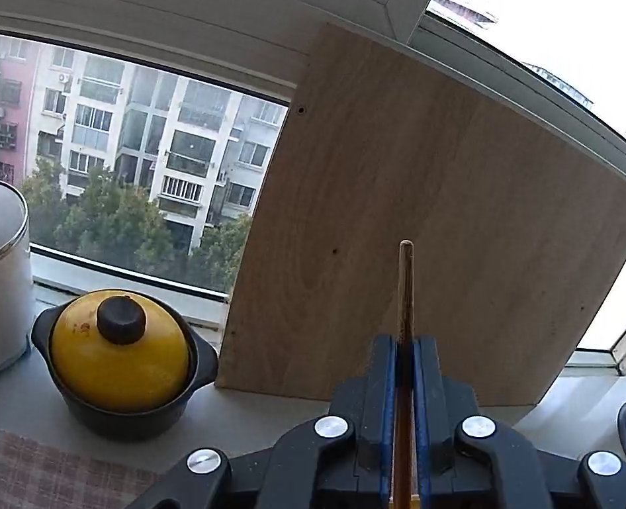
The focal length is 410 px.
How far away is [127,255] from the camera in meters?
0.53

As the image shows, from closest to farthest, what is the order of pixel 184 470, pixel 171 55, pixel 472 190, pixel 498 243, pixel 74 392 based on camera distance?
pixel 184 470, pixel 74 392, pixel 171 55, pixel 472 190, pixel 498 243

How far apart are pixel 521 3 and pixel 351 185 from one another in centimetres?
33.2

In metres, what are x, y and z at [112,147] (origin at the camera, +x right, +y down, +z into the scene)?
(-0.253, -0.126, 0.449)

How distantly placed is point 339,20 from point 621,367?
103.1 cm

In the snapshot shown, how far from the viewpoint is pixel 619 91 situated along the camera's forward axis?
1.535 ft

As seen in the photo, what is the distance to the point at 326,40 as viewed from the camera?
32.3 centimetres

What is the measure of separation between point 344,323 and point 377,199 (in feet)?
0.49

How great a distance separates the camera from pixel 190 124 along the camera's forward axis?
17.61 inches

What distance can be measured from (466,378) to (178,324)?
0.39m

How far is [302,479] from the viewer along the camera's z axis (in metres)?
0.07

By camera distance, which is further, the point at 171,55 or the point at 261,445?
the point at 261,445

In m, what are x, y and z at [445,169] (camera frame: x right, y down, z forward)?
(0.132, -0.086, 0.392)

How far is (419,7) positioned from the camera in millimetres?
336

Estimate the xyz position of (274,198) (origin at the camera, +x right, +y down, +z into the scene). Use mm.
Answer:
(-37, -52, 381)

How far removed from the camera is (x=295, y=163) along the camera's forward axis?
0.37 m

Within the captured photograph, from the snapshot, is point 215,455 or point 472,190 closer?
point 215,455

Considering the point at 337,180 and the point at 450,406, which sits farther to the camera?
the point at 337,180

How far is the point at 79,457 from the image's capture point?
319 millimetres

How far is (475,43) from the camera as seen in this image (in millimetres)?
401

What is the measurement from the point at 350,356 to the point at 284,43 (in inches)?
13.82

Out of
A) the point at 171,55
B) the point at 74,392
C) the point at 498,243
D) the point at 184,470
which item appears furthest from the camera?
the point at 498,243

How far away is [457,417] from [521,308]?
0.49 m
